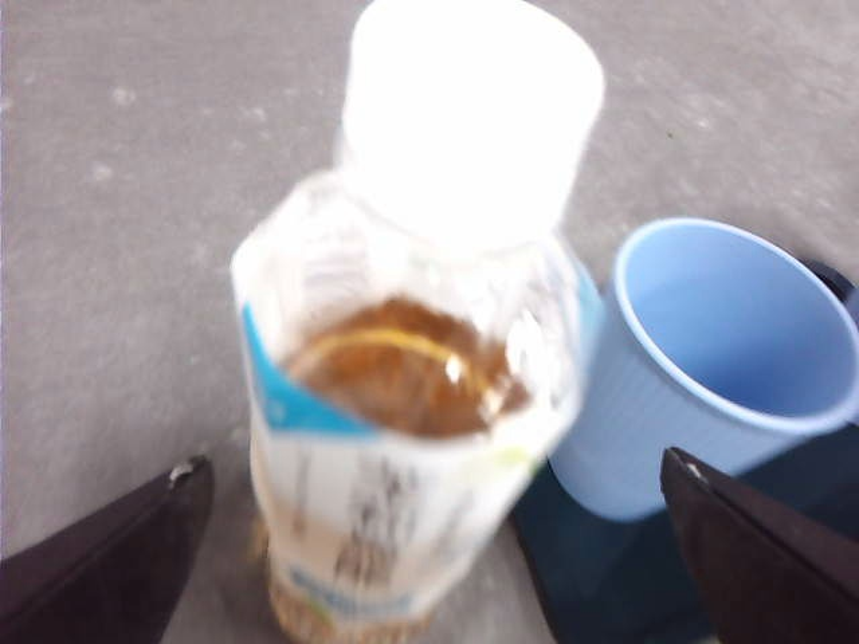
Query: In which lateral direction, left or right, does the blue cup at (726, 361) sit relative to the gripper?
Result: right
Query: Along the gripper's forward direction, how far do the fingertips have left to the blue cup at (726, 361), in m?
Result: 0.117 m
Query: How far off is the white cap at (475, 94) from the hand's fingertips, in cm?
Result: 7.3 cm
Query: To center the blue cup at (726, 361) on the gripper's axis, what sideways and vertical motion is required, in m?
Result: right by 0.113 m / down by 0.028 m
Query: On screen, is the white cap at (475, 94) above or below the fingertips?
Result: above
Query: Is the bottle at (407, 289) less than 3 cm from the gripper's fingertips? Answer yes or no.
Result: no
